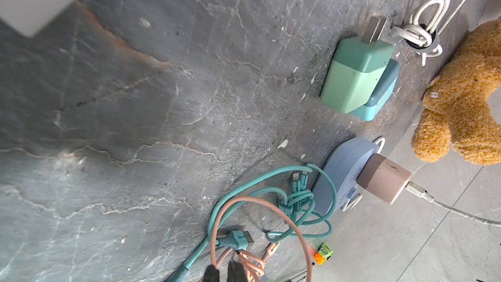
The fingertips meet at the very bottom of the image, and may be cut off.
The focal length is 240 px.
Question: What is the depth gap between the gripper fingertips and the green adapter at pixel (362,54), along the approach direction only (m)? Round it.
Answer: 0.11

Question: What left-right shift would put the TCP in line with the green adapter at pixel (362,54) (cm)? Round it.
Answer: 9 right

